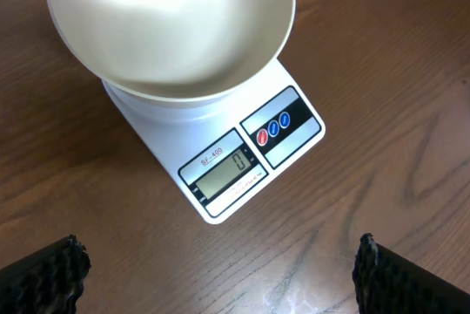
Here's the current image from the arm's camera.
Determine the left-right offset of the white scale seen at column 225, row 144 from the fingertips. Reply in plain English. 0.1 in to the right, more or less.
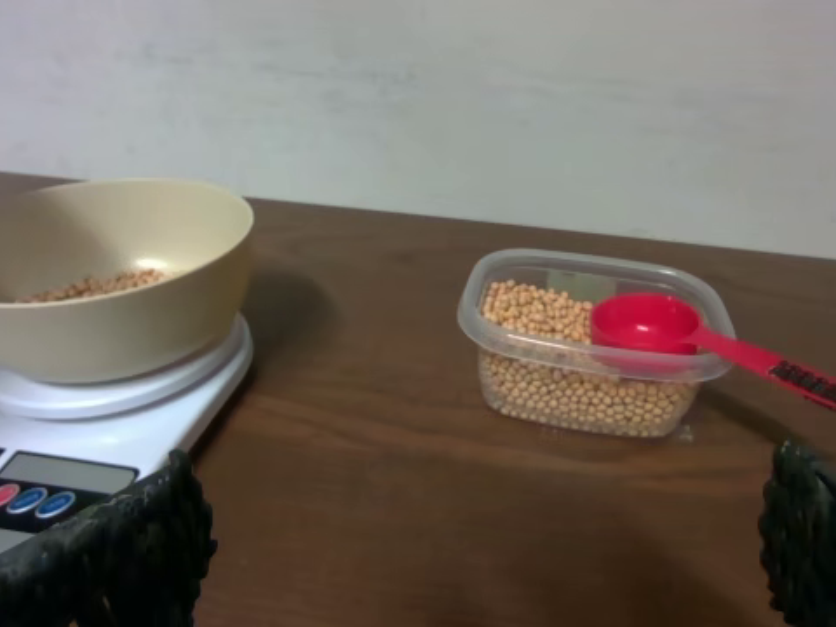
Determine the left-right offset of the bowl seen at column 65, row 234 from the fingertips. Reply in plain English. 10.7 in to the left, more or less.
